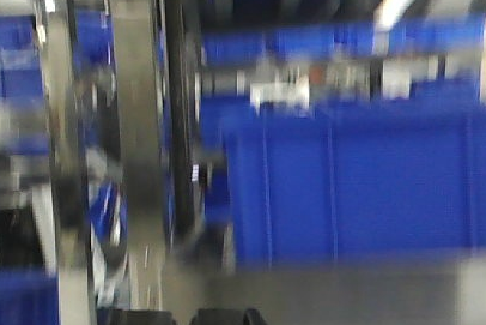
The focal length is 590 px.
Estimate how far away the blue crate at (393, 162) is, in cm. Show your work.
Actual span ≈ 15.2 cm
Edge pixels: (389, 103), (400, 253)
Span in pixels = √((400 − 389)² + (253 − 103)²) = 150 px
Depth = focal length × actual span / span in pixels = 590 × 15.2 / 150 = 59.8 cm
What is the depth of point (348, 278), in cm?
59.6
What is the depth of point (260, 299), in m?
0.604
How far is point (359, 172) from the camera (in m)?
0.608
